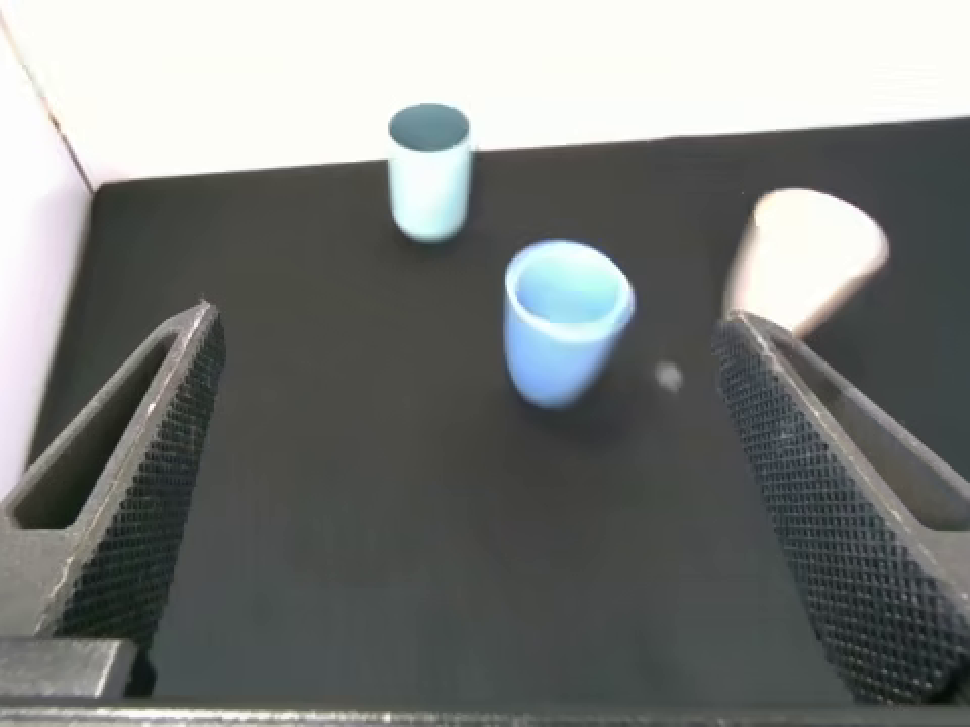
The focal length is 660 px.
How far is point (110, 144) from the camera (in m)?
0.622
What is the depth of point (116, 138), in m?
0.618
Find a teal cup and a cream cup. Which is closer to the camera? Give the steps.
Teal cup: pixel (429, 172), depth ≈ 50.8 cm
Cream cup: pixel (809, 253), depth ≈ 42.7 cm
Compare the depths: 42.7 < 50.8
Closer: cream cup
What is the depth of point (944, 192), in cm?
60.0
